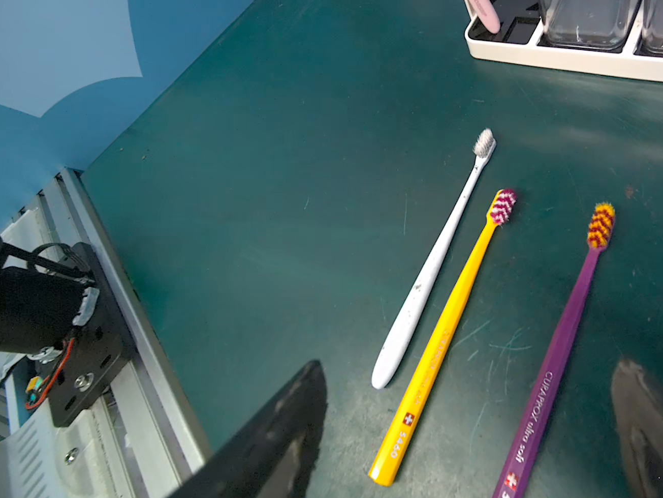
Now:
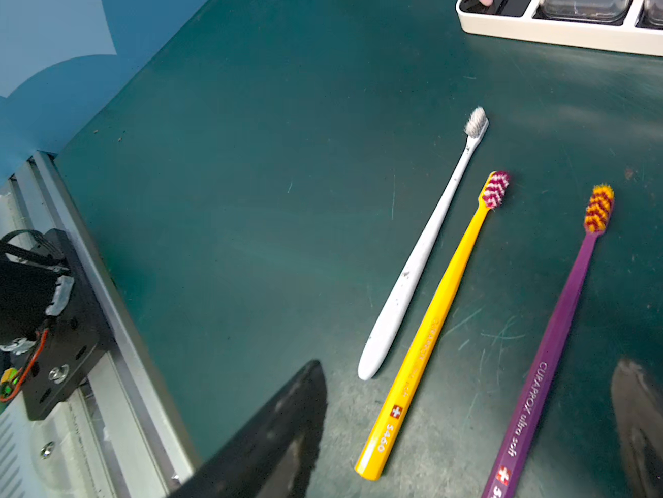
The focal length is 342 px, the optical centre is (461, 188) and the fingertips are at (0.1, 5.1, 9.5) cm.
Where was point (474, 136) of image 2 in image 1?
[482, 156]
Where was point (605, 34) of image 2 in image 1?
[606, 61]
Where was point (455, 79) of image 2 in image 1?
[464, 101]
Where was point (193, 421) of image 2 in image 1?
[212, 430]
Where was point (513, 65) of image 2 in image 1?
[519, 89]
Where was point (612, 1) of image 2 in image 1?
[612, 30]
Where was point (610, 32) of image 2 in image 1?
[610, 59]
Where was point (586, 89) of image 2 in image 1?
[588, 112]
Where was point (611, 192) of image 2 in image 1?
[612, 209]
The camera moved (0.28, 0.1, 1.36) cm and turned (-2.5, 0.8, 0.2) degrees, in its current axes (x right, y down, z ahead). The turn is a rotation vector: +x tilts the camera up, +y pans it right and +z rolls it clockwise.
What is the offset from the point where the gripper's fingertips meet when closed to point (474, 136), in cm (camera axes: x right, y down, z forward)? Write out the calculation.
Same point in image 1: (482, 156)
Lens distortion: small
With the camera's turn undone = (482, 156) rotated by (2.5, -0.8, -0.2) degrees = (477, 141)
Shift in y = 141 - 136 = 5 px, too small to triangulate
Estimated depth ≈ 25.7 cm
Right of the camera ≈ 0.9 cm
Down from the camera ≈ -3.6 cm
From the fingertips = (right, down, depth) - fingertips = (0.9, -3.6, 25.7) - (0.1, 5.1, 9.5) = (0.8, -8.7, 16.2) cm
Would the fingertips close on that exact spot? no
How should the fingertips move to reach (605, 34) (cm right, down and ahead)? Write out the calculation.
Same point in image 1: (606, 61)
Lens distortion: small, but non-square pixels can throw off triangulation
Estimated depth ≈ 25.5 cm
Right of the camera ≈ 10.7 cm
Down from the camera ≈ -10.6 cm
From the fingertips = (right, down, depth) - fingertips = (10.7, -10.6, 25.5) - (0.1, 5.1, 9.5) = (10.6, -15.7, 16.0) cm
Would the fingertips close on that exact spot? no
